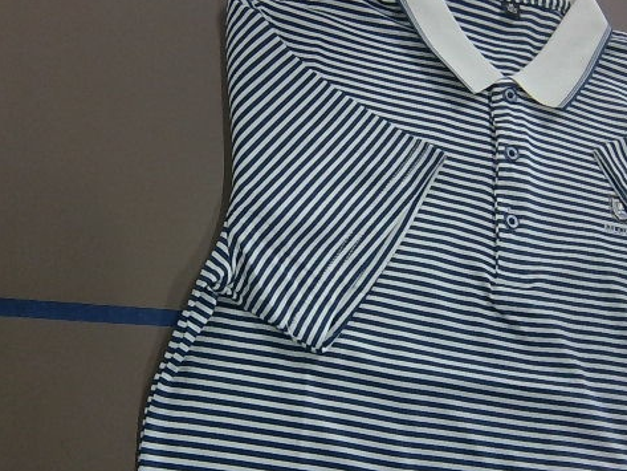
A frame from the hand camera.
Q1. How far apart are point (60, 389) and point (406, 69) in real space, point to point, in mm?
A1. 314 mm

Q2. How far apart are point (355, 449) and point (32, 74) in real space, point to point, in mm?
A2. 296 mm

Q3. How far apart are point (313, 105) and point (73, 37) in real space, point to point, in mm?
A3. 159 mm

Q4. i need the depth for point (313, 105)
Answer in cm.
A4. 41.9 cm

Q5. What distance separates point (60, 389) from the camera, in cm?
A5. 32.4 cm

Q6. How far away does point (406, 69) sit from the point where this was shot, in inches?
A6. 17.8 in

